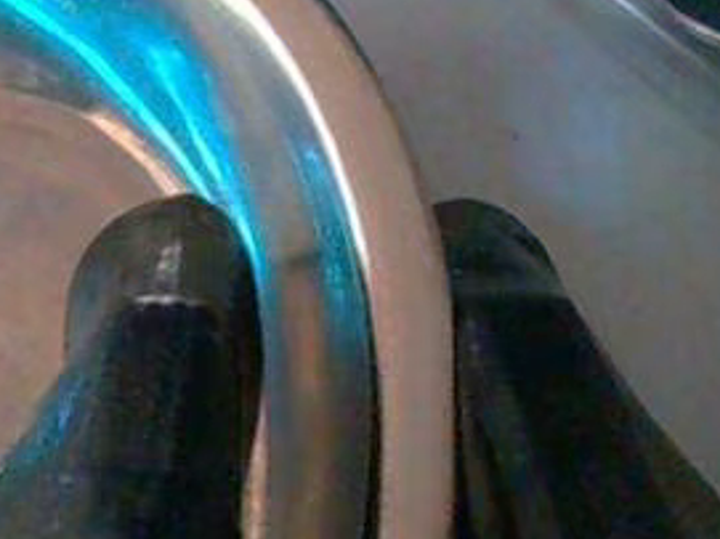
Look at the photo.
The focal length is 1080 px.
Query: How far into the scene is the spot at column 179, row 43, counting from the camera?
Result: 0.108 m
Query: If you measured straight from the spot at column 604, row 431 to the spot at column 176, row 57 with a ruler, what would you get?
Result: 0.063 m
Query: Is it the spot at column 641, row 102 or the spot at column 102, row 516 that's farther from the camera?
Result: the spot at column 641, row 102
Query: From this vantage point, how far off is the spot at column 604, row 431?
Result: 0.067 m
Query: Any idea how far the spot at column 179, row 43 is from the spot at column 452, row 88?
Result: 0.033 m
